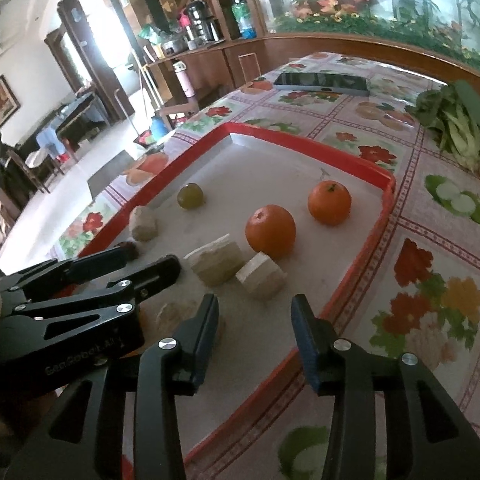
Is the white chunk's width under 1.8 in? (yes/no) yes
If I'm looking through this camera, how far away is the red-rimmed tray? 8.2 in
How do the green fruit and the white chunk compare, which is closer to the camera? the white chunk
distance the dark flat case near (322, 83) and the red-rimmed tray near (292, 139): 8.3 in
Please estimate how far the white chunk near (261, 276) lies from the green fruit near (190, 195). 4.4 in
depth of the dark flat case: 12.2 in
